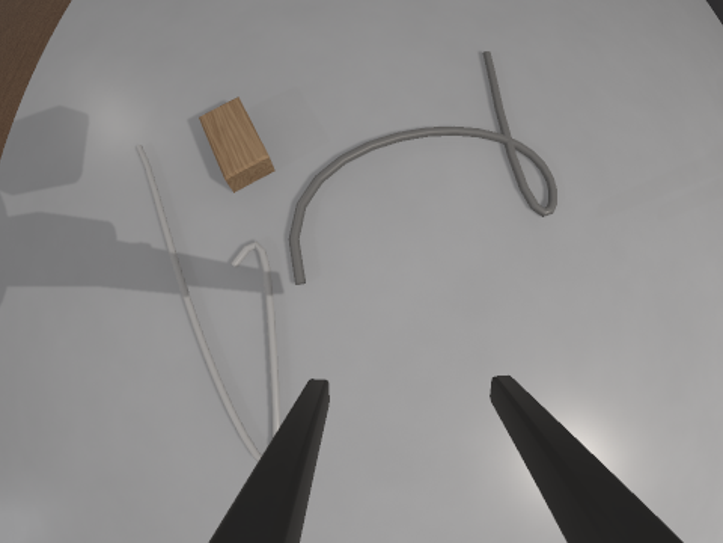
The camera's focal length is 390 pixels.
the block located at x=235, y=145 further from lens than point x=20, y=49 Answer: no
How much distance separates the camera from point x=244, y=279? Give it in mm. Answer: It's 209 millimetres away.
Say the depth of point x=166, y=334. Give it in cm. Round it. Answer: 20 centimetres, roughly.
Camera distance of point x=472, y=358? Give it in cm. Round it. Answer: I'd say 20 centimetres.
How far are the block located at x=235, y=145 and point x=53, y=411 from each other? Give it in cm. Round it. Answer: Approximately 21 centimetres.
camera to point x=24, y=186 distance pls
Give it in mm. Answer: I'd say 222 millimetres.
